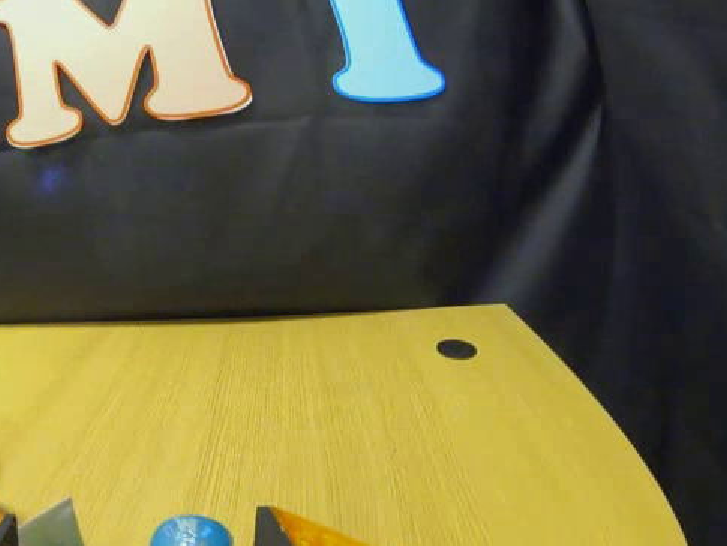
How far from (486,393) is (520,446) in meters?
0.10

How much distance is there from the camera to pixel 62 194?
23.80 inches

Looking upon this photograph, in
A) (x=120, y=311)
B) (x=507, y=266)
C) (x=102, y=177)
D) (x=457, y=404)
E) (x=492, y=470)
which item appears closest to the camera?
(x=492, y=470)

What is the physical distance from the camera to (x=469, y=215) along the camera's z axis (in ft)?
2.51

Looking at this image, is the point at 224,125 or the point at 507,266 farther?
the point at 507,266

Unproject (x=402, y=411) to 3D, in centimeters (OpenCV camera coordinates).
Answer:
(5.2, 16.7, 51.6)

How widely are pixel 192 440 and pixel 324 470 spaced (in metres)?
0.14

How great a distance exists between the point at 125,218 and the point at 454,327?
0.53 meters

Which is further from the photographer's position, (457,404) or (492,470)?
(457,404)

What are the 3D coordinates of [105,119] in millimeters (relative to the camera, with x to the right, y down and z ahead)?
(-348, -267, 592)

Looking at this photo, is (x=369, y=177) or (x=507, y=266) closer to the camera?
(x=369, y=177)

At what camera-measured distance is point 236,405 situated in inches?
19.94

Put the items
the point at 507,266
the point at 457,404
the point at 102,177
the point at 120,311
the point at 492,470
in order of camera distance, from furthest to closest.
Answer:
the point at 507,266 > the point at 120,311 > the point at 102,177 > the point at 457,404 > the point at 492,470

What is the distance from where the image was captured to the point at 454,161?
730 mm

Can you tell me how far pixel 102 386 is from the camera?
514mm

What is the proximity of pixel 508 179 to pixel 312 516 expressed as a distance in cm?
63.1

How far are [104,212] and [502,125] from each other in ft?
2.15

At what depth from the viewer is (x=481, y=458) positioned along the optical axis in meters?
0.44

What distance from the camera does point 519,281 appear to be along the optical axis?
0.82 m

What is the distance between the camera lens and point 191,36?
23.47 inches

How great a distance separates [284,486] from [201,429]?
0.418 ft

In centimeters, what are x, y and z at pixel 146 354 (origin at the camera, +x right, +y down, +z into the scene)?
(-29.7, 13.0, 60.1)

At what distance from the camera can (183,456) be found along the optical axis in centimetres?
41.2
